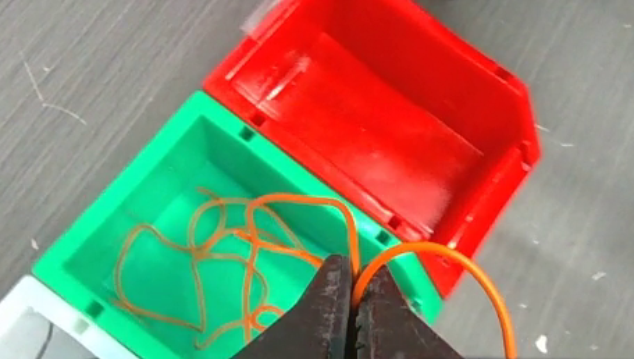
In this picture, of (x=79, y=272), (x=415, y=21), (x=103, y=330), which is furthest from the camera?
(x=415, y=21)

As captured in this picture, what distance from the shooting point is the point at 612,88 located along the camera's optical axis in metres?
0.440

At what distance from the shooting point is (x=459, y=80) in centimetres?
36.3

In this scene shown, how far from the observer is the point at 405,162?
0.403 m

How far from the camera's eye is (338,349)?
0.091 metres

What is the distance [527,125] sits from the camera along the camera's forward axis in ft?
1.178

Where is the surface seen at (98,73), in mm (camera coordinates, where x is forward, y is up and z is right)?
(396, 68, -139)

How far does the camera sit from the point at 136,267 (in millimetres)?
361

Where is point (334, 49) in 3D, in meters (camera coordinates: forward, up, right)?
(0.418, 0.089, 0.013)

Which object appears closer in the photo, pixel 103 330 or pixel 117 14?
pixel 103 330

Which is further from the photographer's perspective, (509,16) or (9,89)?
(509,16)

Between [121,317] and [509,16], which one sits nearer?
[121,317]

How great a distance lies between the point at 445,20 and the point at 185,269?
253 millimetres

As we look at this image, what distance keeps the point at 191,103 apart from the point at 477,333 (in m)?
0.226

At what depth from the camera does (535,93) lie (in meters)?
0.431

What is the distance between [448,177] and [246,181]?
136 millimetres

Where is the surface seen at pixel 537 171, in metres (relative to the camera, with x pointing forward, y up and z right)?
(0.414, 0.005, 0.156)

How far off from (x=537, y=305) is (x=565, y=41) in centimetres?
20.2

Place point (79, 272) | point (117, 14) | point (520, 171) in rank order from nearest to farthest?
point (79, 272), point (520, 171), point (117, 14)

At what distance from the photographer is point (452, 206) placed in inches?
15.26

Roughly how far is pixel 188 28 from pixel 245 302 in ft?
0.611

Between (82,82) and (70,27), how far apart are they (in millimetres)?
40

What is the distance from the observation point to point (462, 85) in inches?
14.39
